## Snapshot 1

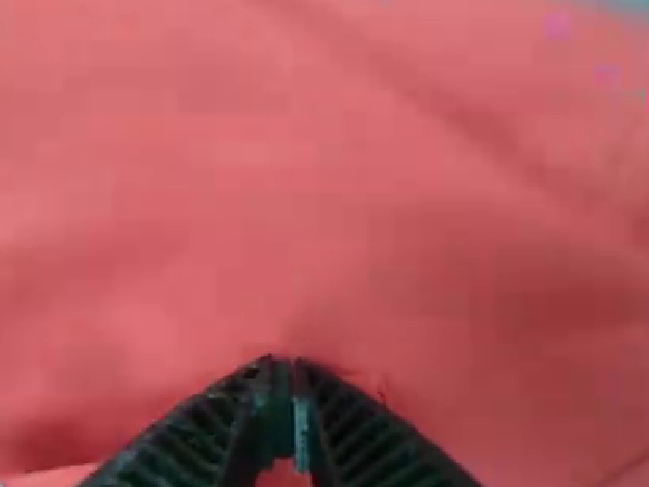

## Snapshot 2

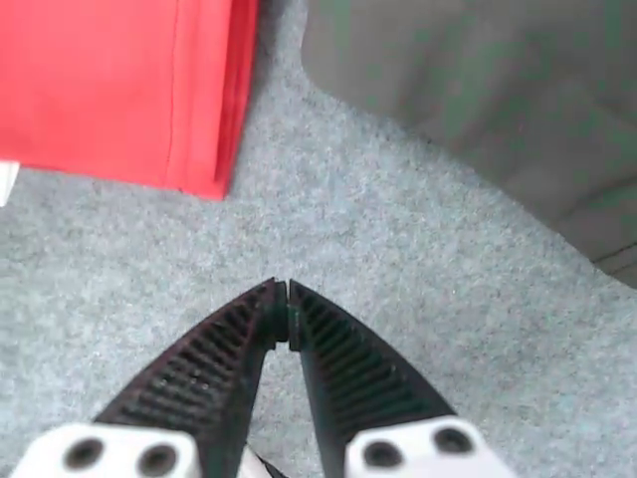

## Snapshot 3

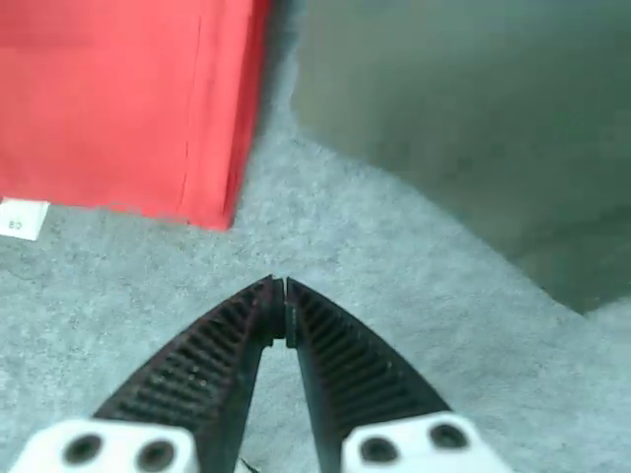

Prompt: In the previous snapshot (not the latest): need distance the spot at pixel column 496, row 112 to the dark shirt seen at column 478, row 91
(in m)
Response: 0.009 m

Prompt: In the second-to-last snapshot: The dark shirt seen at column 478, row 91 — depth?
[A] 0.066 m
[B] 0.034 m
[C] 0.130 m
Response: [C] 0.130 m

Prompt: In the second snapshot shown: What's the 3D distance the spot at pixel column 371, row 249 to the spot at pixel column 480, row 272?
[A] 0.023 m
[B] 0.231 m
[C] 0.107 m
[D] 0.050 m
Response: [D] 0.050 m

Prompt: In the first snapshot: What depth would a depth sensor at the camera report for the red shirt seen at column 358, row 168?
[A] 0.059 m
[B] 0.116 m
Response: [B] 0.116 m

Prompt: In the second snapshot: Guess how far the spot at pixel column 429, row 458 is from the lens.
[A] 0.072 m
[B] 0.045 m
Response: [A] 0.072 m

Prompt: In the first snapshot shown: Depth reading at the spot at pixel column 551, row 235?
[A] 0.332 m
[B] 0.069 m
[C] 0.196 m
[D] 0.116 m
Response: [D] 0.116 m

